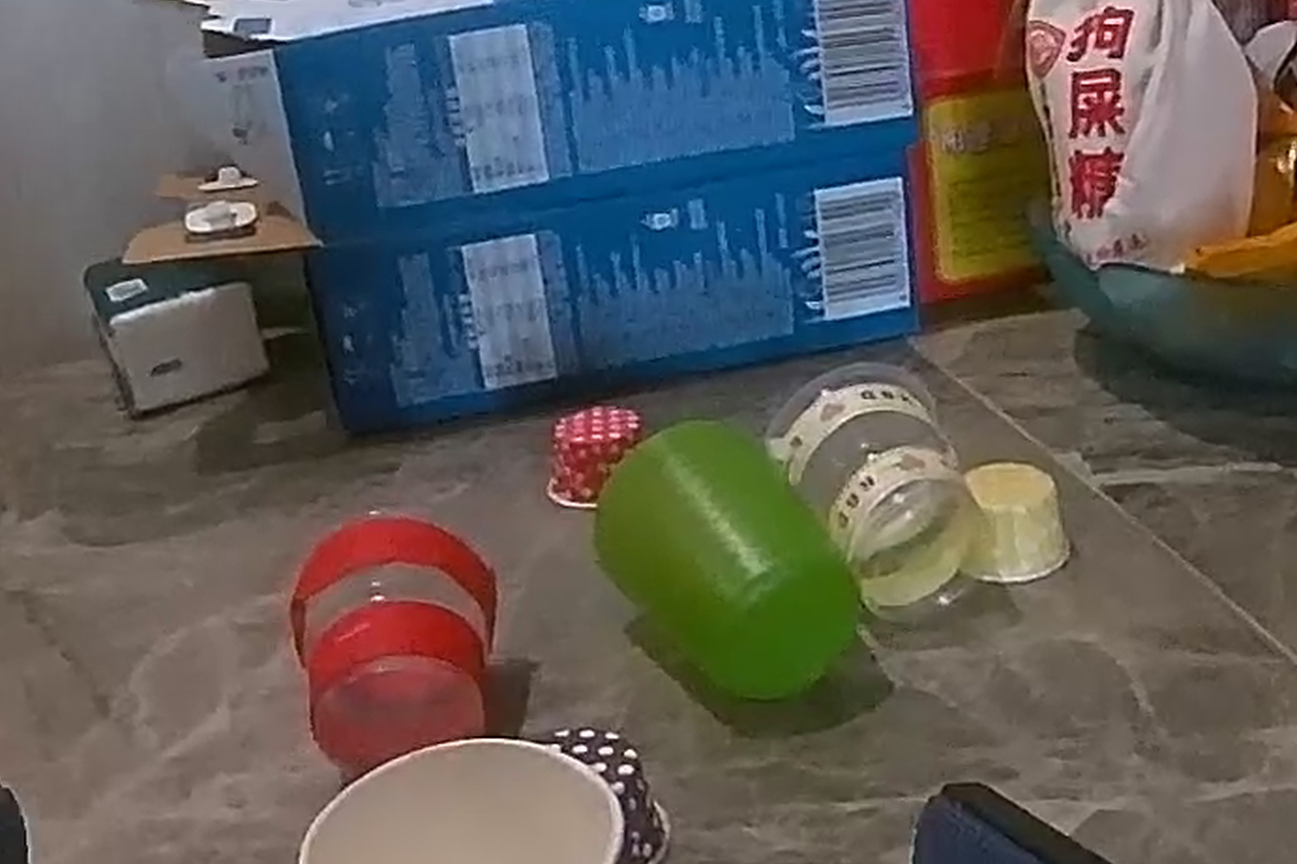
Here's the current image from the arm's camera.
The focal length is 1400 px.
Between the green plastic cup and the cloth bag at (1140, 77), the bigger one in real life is the cloth bag.
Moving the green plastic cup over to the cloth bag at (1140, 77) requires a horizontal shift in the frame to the right.
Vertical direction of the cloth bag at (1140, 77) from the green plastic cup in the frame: up
